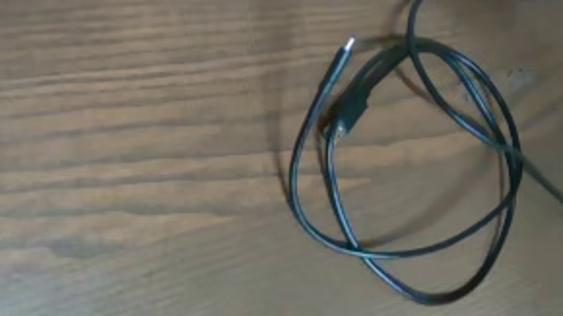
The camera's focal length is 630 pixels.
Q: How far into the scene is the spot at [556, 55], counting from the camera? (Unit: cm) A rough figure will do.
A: 54 cm.
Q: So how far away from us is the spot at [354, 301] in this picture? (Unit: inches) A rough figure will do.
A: 16 in.
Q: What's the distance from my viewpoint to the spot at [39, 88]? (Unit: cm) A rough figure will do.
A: 30 cm.
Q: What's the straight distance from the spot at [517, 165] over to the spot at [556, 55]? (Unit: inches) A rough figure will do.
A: 4 in.
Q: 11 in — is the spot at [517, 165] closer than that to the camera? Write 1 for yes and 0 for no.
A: 0
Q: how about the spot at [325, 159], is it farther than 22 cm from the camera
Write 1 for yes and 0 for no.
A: 1
